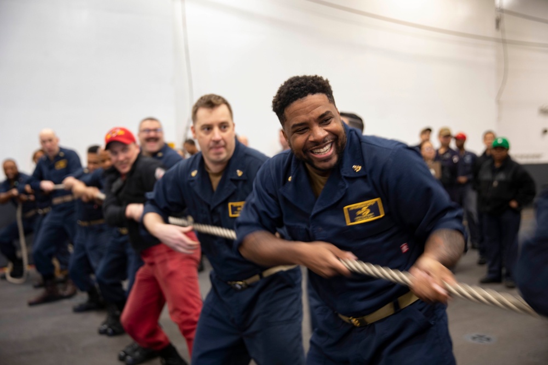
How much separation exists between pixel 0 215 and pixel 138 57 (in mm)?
3409

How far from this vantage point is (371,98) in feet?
27.9

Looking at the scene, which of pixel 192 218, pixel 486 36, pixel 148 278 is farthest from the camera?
pixel 486 36

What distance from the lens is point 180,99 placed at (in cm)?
790

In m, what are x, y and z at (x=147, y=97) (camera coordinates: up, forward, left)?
(1.45, 7.86, 2.14)

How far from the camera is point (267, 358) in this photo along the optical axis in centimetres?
212

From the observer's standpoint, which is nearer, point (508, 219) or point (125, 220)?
point (125, 220)

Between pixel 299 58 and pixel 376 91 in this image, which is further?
pixel 376 91

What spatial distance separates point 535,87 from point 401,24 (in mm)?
4590

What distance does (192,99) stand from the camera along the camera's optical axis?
7.57m

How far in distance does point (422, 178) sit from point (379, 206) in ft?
0.56

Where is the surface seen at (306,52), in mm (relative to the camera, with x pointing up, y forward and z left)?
(2089, 7449, -524)

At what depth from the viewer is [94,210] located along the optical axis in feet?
15.4

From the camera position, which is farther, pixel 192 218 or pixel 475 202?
pixel 475 202

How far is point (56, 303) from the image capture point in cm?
555

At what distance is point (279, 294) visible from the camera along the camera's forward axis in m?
2.24

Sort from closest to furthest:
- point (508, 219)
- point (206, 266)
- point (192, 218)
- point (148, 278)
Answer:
1. point (192, 218)
2. point (148, 278)
3. point (508, 219)
4. point (206, 266)

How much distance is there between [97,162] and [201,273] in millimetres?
1956

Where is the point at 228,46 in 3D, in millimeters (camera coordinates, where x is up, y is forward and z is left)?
(2164, 7375, 720)

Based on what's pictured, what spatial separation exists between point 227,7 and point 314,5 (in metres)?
1.48

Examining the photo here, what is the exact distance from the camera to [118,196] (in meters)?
3.37

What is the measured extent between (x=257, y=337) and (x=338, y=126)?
1.14 metres

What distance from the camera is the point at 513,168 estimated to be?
518 cm
